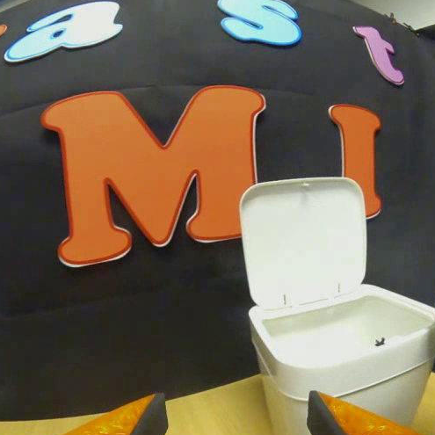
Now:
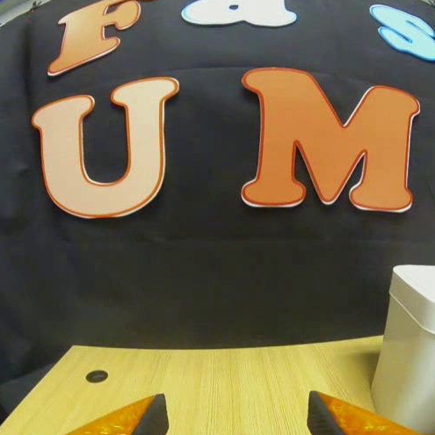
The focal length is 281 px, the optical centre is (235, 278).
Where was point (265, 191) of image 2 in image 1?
[84, 247]
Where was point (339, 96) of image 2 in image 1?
[157, 111]
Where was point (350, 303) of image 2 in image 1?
[223, 349]
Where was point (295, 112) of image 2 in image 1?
[102, 144]
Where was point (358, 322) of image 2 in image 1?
[237, 369]
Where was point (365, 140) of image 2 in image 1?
[193, 158]
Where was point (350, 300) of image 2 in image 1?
[222, 345]
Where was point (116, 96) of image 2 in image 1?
out of view
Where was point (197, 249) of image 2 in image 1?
[33, 321]
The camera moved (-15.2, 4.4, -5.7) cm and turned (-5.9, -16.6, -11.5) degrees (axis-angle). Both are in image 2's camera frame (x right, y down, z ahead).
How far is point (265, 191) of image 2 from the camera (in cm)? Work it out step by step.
In image 1: (84, 247)
Lens distortion: too large to triangulate
Estimated depth ≈ 48.0 cm
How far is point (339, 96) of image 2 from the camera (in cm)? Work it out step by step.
In image 1: (157, 111)
Lens distortion: too large to triangulate
Estimated depth ≈ 40.0 cm
